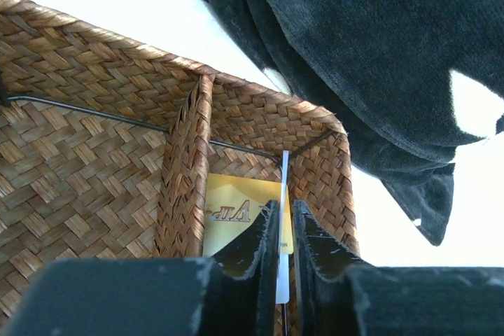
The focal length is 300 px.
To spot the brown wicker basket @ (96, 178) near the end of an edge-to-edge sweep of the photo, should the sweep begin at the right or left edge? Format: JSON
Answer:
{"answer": "right"}
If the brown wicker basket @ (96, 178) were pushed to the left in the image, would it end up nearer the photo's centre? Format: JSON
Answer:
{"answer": "no"}
